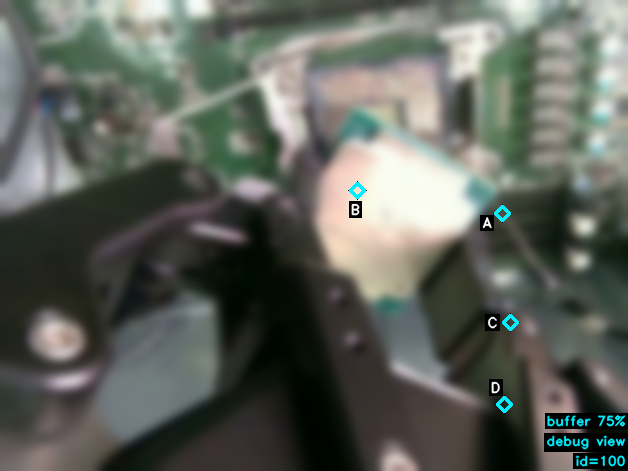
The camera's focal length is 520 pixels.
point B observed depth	13.9 cm.
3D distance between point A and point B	10.4 cm.
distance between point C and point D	2.6 cm.
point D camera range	9.5 cm.
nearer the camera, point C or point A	Point C.
